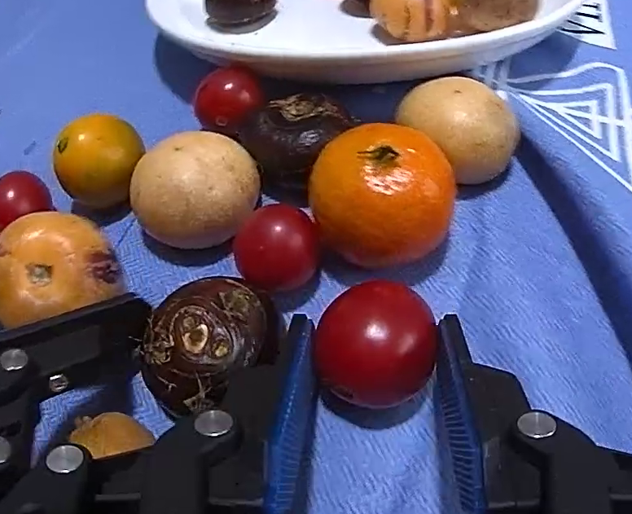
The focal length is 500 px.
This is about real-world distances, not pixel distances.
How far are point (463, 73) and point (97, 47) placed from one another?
237 mm

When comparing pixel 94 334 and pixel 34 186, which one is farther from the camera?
pixel 34 186

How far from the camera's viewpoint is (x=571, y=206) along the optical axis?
0.148 meters

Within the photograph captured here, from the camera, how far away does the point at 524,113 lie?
6.96 inches

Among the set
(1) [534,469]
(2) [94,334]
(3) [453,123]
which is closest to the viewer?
(1) [534,469]

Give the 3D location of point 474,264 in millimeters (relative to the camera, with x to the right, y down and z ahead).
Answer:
(49, 3, 152)

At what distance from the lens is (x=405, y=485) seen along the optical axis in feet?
0.383

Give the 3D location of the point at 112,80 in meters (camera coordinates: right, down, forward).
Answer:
(-0.119, -0.097, 0.257)

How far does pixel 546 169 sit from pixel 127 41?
26.2cm

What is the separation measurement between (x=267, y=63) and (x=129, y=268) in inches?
3.74

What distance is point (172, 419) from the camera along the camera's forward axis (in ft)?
0.453

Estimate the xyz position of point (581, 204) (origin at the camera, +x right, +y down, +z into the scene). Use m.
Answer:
(0.084, -0.015, 0.144)

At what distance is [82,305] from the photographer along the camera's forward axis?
0.129 metres

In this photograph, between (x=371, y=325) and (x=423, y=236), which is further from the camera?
(x=423, y=236)

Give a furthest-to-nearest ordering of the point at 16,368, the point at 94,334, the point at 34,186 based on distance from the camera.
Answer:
the point at 34,186 → the point at 94,334 → the point at 16,368

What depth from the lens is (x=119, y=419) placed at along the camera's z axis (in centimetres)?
11.9

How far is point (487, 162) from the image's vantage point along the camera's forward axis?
159mm

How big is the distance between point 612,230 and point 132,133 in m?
0.173

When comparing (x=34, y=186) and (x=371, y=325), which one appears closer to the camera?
(x=371, y=325)

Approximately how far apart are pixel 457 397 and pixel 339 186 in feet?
0.227

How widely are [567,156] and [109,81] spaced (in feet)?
0.783

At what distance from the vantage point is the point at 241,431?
0.083m

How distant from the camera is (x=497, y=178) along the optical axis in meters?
0.173
